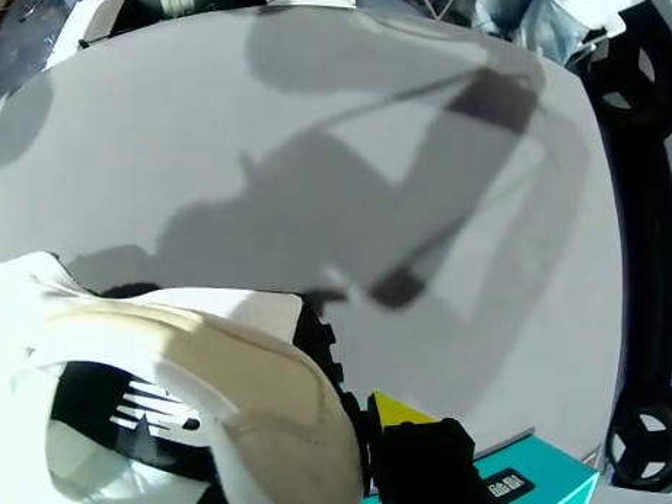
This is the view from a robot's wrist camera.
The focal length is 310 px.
<question>Can you tell how far the spot at pixel column 129, row 265 is from the camera? Round it.</question>
<answer>0.26 m</answer>
<question>Find the depth of the spot at pixel column 529, row 188. Round it.</question>
<answer>0.35 m</answer>
<question>What distance separates the spot at pixel column 306, row 254 from the camera? Round it.</question>
<answer>0.29 m</answer>
<question>Which is further into the scene, the spot at pixel column 458, row 114 or the spot at pixel column 292, row 277?</question>
<answer>the spot at pixel column 458, row 114</answer>
<question>Roughly how far is the spot at pixel column 529, row 188 from the spot at pixel column 534, row 497 in the actual scene? Round it.</question>
<answer>0.39 m</answer>
<question>Estimate the camera's range to the spot at pixel column 252, row 118. Round it.</question>
<answer>0.29 m</answer>
<question>If I drew a straight line from the spot at pixel column 306, row 254 to the spot at pixel column 129, row 265, how long would it be? Round it.</question>
<answer>0.18 m</answer>
<question>distance from the spot at pixel column 292, row 277 to the spot at pixel column 458, row 114? Round it.</question>
<answer>0.28 m</answer>
